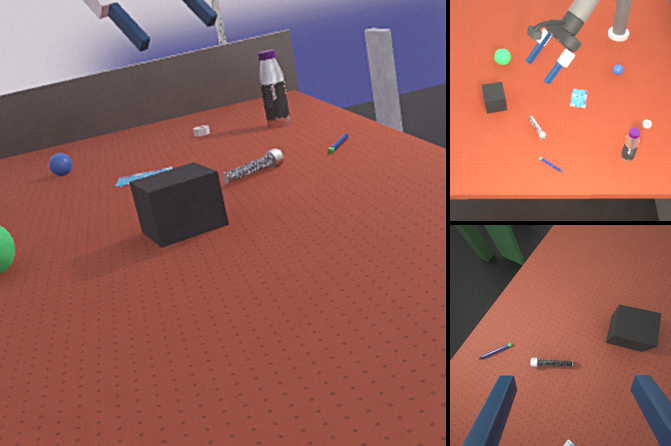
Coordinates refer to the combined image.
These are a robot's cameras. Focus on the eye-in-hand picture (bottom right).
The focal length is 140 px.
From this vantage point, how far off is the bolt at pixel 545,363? ~31.4 centimeters.
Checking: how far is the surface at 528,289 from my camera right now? ~39.4 centimeters.
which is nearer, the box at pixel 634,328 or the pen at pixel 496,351 The box.
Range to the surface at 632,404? ~29.4 centimeters.
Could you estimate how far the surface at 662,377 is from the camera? ~30.4 centimeters.
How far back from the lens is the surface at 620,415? ~29.1 centimeters.
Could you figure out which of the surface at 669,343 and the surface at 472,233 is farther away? The surface at 472,233.
